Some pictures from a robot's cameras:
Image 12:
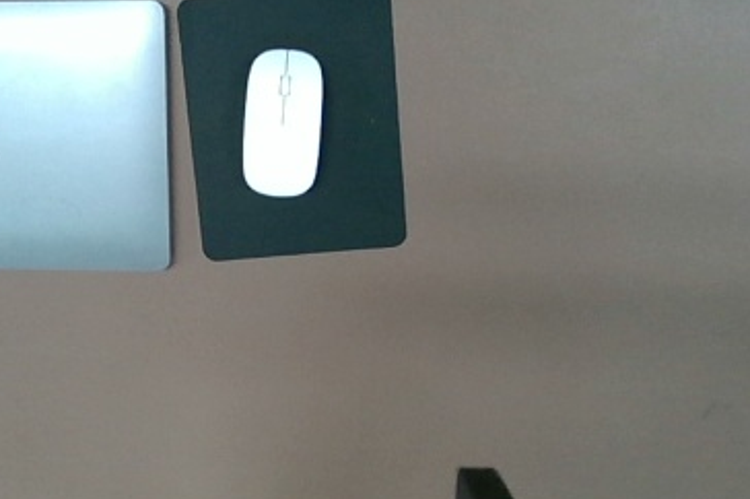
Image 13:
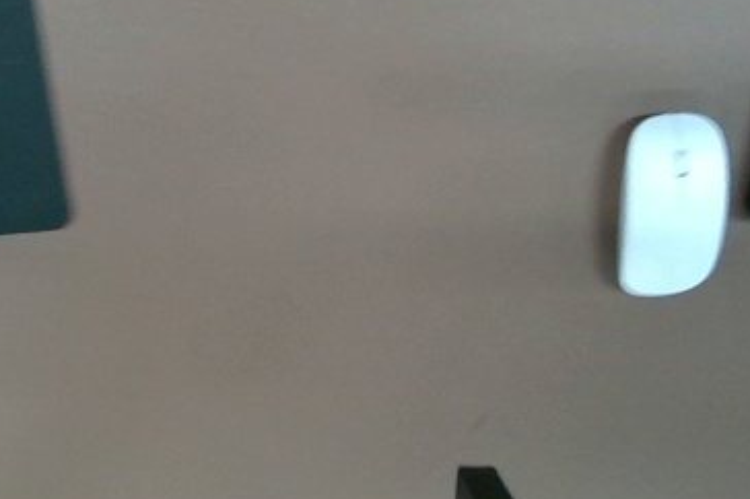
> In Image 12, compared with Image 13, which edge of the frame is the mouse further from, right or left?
right
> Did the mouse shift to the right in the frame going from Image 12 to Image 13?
yes
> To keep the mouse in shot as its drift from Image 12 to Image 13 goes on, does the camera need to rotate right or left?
right
